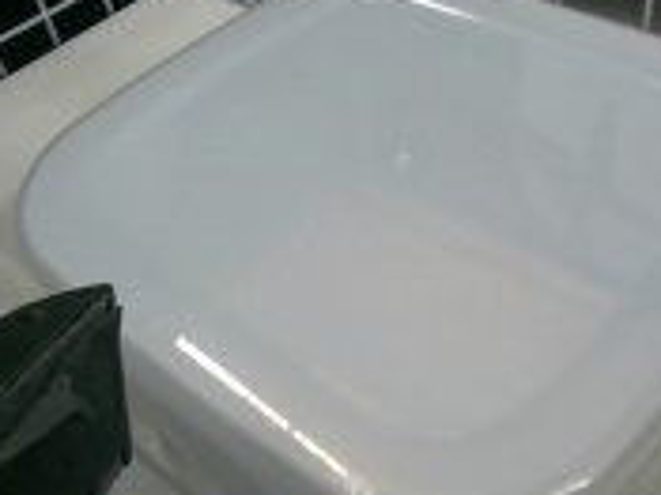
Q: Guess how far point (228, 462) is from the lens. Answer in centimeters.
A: roughly 12.1 cm
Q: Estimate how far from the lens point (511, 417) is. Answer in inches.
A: roughly 4.2 in
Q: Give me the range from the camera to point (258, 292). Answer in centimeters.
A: roughly 13.2 cm
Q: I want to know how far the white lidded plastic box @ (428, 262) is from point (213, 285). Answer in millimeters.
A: roughly 35 mm
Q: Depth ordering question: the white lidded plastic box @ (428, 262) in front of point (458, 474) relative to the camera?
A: no
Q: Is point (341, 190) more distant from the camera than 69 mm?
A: yes
